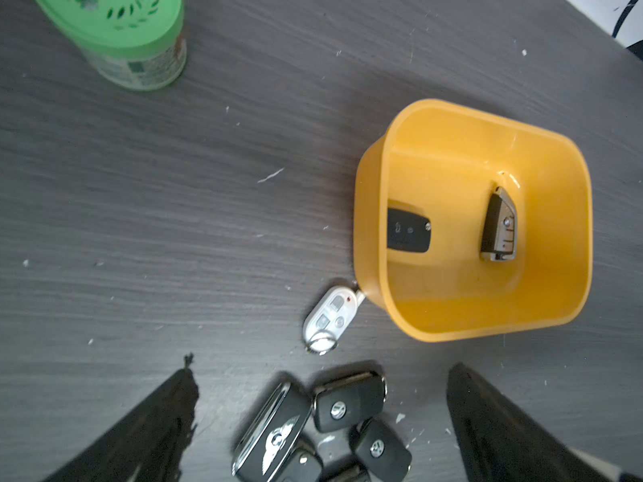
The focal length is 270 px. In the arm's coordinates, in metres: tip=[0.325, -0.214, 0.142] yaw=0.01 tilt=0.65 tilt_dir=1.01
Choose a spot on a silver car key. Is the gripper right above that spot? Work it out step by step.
Silver car key: at (327, 322)
Where the gripper would land: (257, 312)
Offset right in the picture ≈ 0.054 m
Offset up in the picture ≈ -0.010 m
Picture right, in the arm's axes = (cos(yaw), sin(yaw)) = (cos(0.01), sin(0.01)) = (1.000, 0.010)
Picture up, in the arm's axes = (-sin(yaw), cos(yaw)) = (-0.010, 1.000)
Move = offset right × picture right + offset up × picture up = 0.054 × (1.000, 0.010) + (-0.010) × (-0.010, 1.000) = (0.054, -0.009) m
New position = tip + move = (0.325, -0.214) + (0.054, -0.009) = (0.379, -0.223) m
Distance to move = √(0.054² + (-0.009)²) = 0.055 m
Lined up (within 0.02 m)? 0.055 ≥ 0.02, so no
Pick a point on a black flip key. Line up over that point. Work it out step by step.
Black flip key: at (349, 399)
Where the gripper would land: (257, 312)
Offset right in the picture ≈ 0.072 m
Offset up in the picture ≈ -0.068 m
Picture right, in the arm's axes = (cos(yaw), sin(yaw)) = (cos(0.01), sin(0.01)) = (1.000, 0.010)
Picture up, in the arm's axes = (-sin(yaw), cos(yaw)) = (-0.010, 1.000)
Move = offset right × picture right + offset up × picture up = 0.072 × (1.000, 0.010) + (-0.068) × (-0.010, 1.000) = (0.073, -0.067) m
New position = tip + move = (0.325, -0.214) + (0.073, -0.067) = (0.398, -0.281) m
Distance to move = √(0.073² + (-0.067)²) = 0.099 m
Lined up before moving (within 0.02 m)? 0.099 ≥ 0.02, so no
